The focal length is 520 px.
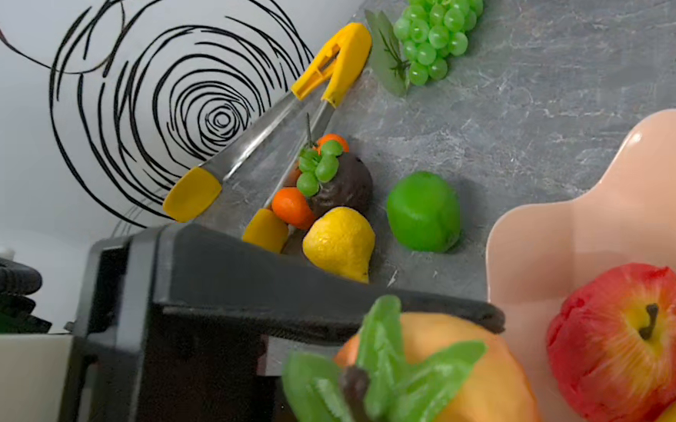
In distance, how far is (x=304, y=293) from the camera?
12.2cm

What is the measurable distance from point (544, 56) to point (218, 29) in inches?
16.29

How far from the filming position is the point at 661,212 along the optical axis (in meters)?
0.25

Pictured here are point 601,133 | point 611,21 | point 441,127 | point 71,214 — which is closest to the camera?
point 601,133

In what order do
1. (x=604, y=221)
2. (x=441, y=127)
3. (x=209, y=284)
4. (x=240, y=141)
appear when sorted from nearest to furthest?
(x=209, y=284)
(x=604, y=221)
(x=441, y=127)
(x=240, y=141)

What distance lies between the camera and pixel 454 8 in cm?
46.9

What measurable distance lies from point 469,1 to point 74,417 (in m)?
0.46

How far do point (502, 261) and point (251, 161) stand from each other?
420 millimetres

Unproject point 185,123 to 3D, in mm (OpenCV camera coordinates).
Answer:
(-180, -97, 702)

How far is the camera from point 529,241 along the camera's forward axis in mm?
269

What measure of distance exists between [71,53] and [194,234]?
582mm

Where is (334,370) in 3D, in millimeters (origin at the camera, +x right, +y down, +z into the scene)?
(0, 29, 97)

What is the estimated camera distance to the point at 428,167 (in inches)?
17.52

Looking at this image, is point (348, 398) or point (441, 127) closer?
point (348, 398)

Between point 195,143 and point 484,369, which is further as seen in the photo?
point 195,143

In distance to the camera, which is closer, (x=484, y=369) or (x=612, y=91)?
(x=484, y=369)

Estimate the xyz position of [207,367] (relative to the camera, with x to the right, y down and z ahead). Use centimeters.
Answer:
(-3.2, 3.8, 13.7)

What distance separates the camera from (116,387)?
0.398ft

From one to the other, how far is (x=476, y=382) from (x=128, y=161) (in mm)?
660

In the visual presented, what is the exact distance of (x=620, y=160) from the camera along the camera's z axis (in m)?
0.26

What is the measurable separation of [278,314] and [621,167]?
0.22 m

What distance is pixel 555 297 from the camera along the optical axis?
268mm

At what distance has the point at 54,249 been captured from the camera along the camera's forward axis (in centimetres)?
68.3
